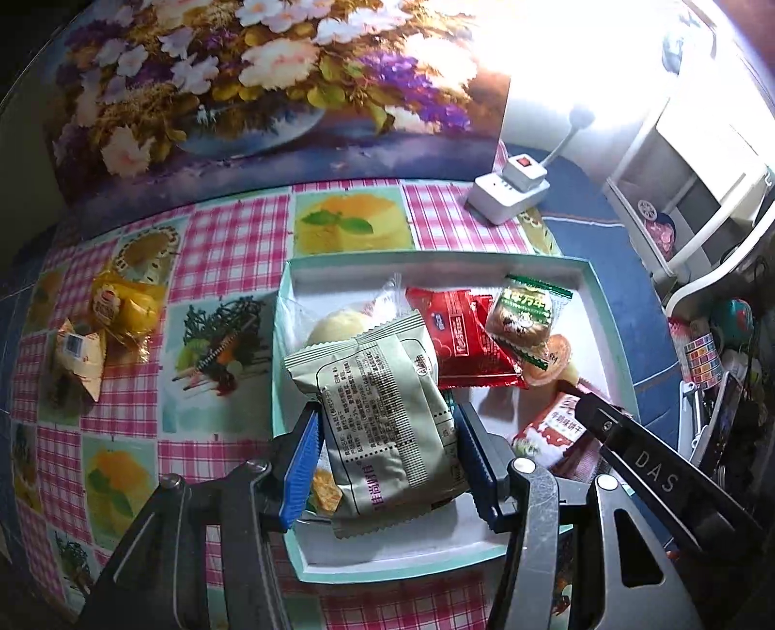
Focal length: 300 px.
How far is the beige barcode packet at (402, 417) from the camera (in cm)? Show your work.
Actual size ≈ 4.7 cm
Edge pixels: (326, 440), (446, 405)
Size in the image = √((446 - 326)² + (440 - 405)²) = 125 px
Distance = focal length · actual size / size in the image = 300 · 4.7 / 125 = 11.3 cm
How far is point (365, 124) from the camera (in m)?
0.250
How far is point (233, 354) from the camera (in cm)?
21.4
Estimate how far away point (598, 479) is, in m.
0.061
